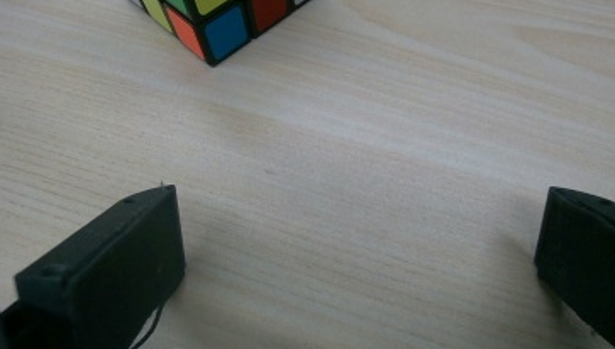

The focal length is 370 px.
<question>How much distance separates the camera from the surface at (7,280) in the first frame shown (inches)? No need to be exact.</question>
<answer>4 inches</answer>
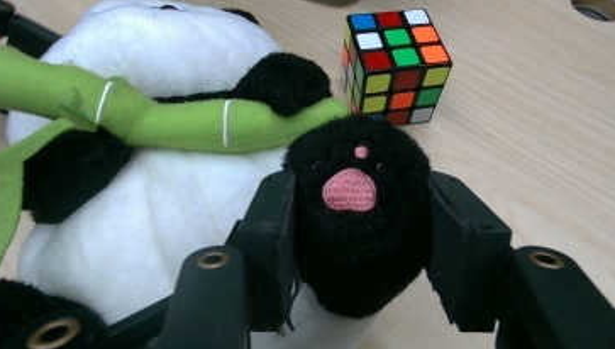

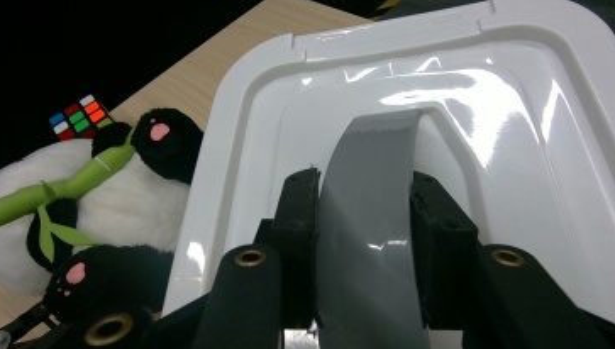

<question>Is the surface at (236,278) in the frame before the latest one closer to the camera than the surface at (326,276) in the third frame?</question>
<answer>Yes</answer>
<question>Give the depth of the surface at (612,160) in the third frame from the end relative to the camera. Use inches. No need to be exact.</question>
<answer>4 inches</answer>
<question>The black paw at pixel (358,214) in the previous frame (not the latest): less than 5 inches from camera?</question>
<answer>Yes</answer>
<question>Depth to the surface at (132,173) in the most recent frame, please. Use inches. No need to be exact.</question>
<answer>11 inches</answer>
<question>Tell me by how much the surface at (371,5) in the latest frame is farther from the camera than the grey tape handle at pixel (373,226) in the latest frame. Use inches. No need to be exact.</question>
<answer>60 inches</answer>
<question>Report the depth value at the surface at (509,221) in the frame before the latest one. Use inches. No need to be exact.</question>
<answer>9 inches</answer>
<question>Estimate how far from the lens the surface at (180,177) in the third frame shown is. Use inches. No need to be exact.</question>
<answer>11 inches</answer>
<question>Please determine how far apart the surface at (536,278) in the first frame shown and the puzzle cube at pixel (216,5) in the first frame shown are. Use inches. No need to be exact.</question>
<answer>5 inches</answer>
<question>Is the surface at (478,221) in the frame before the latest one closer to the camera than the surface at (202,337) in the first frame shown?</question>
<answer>Yes</answer>
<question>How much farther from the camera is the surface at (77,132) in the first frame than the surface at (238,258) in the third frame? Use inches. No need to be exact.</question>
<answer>2 inches</answer>
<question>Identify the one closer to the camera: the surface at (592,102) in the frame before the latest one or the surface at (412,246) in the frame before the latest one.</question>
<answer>The surface at (412,246) in the frame before the latest one</answer>
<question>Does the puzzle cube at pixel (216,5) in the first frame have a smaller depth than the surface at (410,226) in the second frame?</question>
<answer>No</answer>
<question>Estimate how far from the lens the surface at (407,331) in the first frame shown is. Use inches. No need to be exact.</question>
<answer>4 inches</answer>
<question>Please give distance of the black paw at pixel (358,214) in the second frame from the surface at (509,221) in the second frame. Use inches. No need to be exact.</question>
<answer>7 inches</answer>
